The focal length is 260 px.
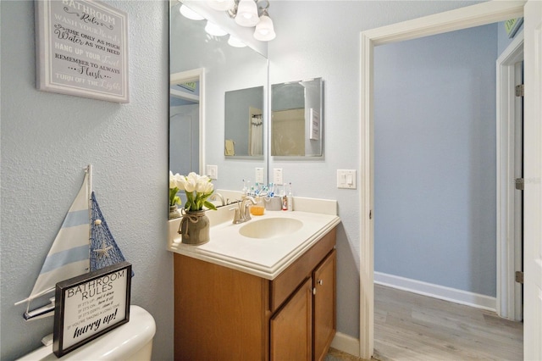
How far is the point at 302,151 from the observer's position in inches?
72.4

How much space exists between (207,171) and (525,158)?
1.58 m

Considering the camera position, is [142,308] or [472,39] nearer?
[142,308]

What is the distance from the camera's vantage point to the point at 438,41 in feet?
7.70

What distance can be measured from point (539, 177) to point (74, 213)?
1.81m

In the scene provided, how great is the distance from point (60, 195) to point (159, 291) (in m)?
0.58

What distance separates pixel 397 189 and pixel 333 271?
1.35 m

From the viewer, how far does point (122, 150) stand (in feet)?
3.27

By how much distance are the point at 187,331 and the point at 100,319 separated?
47cm

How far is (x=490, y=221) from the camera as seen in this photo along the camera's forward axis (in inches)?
86.2

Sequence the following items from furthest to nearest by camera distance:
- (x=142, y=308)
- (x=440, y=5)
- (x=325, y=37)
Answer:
(x=325, y=37) → (x=440, y=5) → (x=142, y=308)

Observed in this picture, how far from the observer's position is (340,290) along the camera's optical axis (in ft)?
5.72

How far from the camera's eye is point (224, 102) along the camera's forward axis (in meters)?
1.63

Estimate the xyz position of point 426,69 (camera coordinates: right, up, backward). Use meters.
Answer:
(1.43, 1.02, -2.41)

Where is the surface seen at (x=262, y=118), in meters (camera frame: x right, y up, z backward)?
(-0.07, 0.47, -1.98)

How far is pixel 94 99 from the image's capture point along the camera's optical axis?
35.7 inches

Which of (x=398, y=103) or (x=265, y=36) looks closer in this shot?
(x=265, y=36)

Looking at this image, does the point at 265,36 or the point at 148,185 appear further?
the point at 265,36

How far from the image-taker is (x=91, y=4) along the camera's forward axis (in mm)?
869

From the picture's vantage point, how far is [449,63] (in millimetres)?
2309

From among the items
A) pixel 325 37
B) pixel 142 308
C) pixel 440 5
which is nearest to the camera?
pixel 142 308

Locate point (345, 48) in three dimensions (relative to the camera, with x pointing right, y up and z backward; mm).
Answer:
(476, 837, -1661)

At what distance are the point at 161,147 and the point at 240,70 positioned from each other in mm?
884
